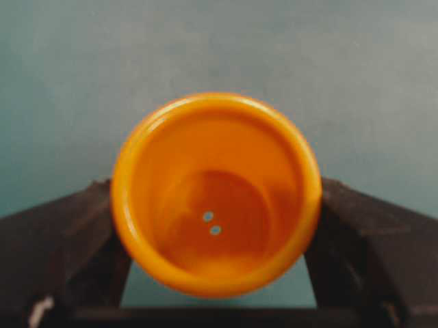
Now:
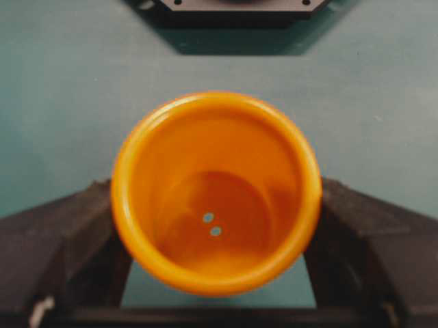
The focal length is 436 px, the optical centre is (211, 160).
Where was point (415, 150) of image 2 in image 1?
[387, 70]
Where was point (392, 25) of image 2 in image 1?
out of view
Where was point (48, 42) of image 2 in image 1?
out of view
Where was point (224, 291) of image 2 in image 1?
moved
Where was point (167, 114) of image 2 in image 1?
moved
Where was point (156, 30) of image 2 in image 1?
out of view
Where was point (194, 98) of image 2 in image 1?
moved
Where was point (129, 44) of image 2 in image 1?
out of view
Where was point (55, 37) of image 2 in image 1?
out of view
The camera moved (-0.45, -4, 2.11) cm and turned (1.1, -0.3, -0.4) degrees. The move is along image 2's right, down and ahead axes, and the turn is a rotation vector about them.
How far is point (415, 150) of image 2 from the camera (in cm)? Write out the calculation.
Match in image 1: (387, 70)
Lens distortion: small
Corrected for the turn = (387, 70) rotated by (-1.1, 0.3, 0.4) degrees = (390, 80)
Disparity in y = 80 - 150 = -70 px
Pixels from centre = 80 - 160 = -80 px
Depth = (focal length * move down - pixels from centre * move ahead) / disparity = (436 * (-4) - (-80) * 2.11) / (-70) = (-1744 - (-168.8)) / (-70) = -1575.2 / (-70) = 22.5 cm
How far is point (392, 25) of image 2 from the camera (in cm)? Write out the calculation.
Match in image 1: out of view, so can't triangulate
Depth by eye: about 25.7 cm
